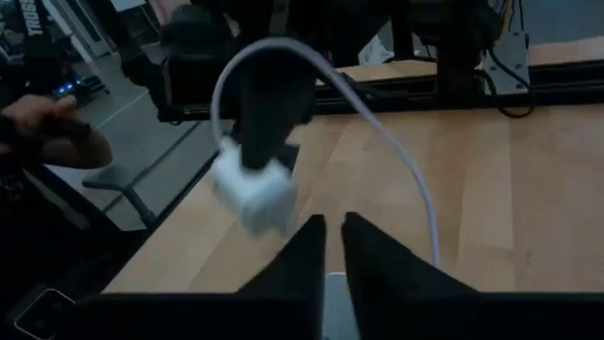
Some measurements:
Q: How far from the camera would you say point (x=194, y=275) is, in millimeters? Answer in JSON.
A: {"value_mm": 354}
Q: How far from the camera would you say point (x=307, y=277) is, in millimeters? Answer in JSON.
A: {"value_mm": 61}
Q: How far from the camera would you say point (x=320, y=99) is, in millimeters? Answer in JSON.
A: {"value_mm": 546}
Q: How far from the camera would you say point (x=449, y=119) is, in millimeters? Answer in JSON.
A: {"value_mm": 423}
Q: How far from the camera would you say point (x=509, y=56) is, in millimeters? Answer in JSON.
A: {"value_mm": 406}
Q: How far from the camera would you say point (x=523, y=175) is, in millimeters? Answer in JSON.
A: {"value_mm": 318}
